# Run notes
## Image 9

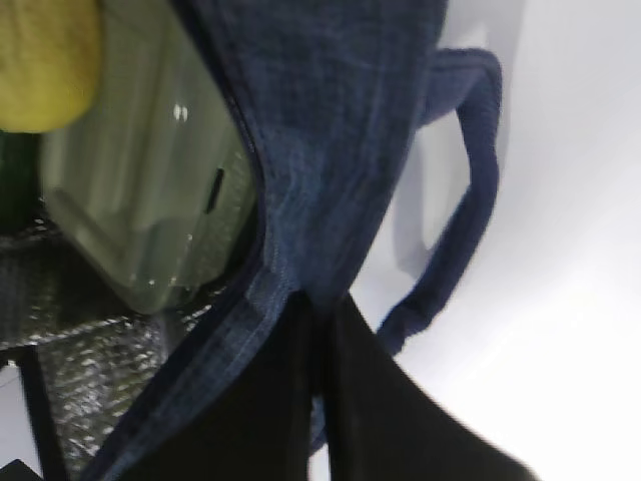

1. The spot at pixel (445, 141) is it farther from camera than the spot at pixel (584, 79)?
yes
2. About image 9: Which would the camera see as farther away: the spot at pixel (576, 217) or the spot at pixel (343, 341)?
spot at pixel (576, 217)
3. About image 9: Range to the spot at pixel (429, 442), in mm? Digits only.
63
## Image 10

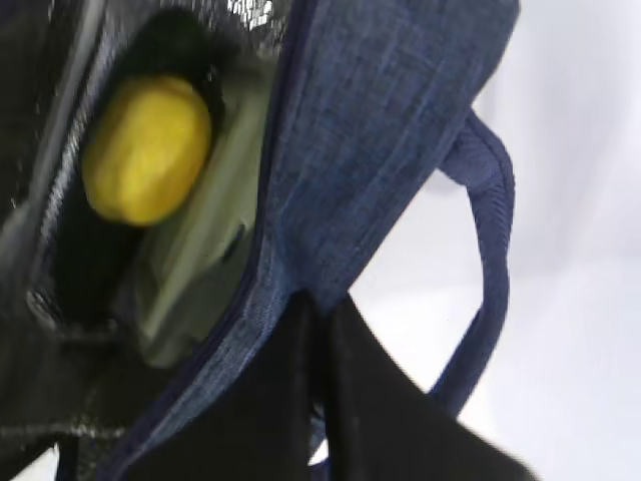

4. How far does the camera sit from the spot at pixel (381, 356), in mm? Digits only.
88
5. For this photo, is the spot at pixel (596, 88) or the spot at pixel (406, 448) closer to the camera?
spot at pixel (406, 448)
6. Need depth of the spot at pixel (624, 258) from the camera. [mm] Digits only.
330
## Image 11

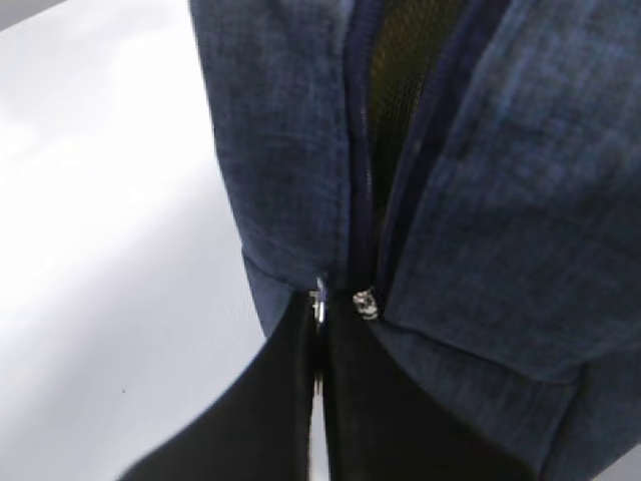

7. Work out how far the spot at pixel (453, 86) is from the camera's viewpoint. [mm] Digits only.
77
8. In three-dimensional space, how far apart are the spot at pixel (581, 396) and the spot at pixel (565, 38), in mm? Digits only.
87
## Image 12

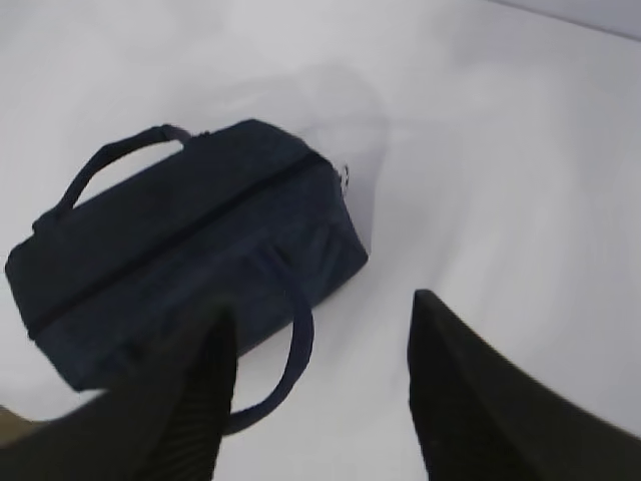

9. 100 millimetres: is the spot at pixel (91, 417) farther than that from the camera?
no
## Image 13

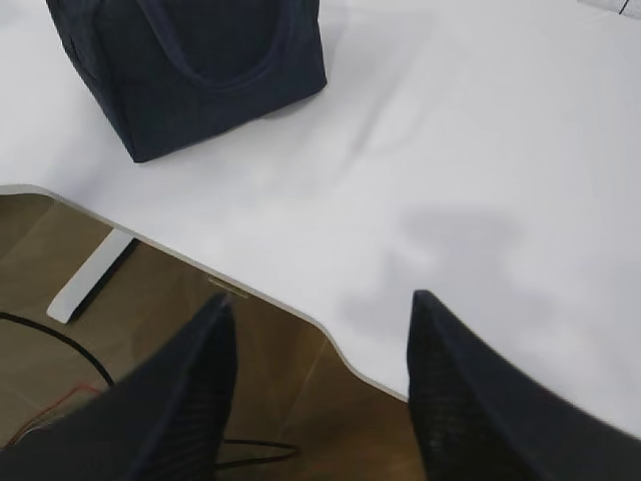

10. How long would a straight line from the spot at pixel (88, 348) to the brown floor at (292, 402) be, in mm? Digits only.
472
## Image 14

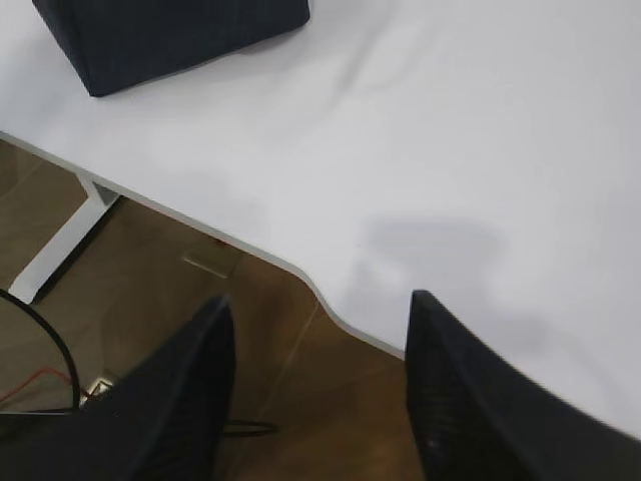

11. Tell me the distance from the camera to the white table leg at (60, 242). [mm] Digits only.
1118
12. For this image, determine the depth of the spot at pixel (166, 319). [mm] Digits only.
1057
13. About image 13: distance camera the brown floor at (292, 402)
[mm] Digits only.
1064
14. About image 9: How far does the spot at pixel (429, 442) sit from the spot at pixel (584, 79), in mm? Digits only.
169
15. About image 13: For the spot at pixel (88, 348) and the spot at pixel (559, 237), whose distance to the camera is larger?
spot at pixel (88, 348)
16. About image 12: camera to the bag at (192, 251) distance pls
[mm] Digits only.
327
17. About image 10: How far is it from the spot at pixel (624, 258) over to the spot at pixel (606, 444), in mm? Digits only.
126
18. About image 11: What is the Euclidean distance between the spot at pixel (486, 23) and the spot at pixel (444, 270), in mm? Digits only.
45
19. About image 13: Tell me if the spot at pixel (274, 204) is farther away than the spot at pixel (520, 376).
yes
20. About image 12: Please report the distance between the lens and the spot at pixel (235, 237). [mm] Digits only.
328
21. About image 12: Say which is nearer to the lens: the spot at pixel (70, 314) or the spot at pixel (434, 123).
spot at pixel (70, 314)
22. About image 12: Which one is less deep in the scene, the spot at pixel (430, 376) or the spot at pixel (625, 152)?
spot at pixel (430, 376)
